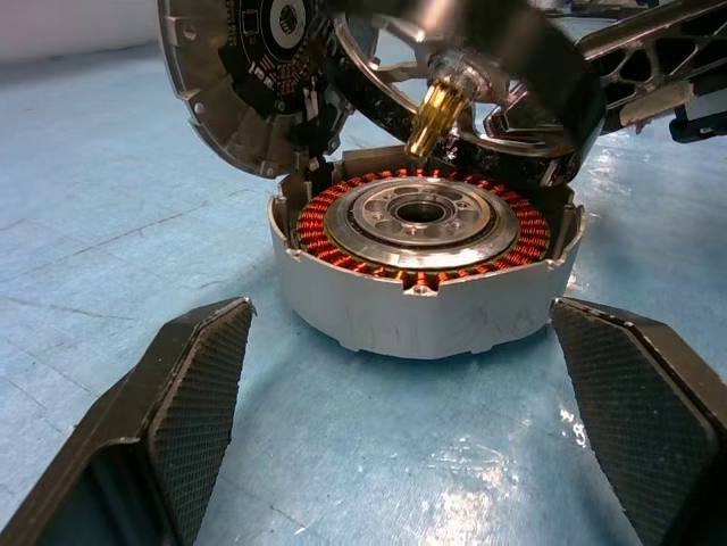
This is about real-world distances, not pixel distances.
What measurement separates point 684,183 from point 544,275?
0.584 feet

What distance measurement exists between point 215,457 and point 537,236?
4.09 inches

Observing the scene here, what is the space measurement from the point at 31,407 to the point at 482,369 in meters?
0.12

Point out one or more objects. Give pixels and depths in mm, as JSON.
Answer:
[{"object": "motor housing", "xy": [422, 284], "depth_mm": 113}]

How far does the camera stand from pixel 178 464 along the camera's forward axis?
0.07 meters

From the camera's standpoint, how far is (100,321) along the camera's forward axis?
14.1cm

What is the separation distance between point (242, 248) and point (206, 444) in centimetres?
11.0

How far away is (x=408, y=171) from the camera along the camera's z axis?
176mm

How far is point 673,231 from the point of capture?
19.0 cm

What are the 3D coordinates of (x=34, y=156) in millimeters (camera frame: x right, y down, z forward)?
(-198, -72, 266)

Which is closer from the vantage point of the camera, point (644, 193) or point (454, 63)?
point (454, 63)

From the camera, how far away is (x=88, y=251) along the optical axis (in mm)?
176

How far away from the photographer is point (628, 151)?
27.0 centimetres

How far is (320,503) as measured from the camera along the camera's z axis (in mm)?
94

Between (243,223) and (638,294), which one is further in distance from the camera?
(243,223)

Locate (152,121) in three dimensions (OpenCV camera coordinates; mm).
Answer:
(-155, -113, 326)

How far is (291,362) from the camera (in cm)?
12.7

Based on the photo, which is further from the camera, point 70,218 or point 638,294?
point 70,218
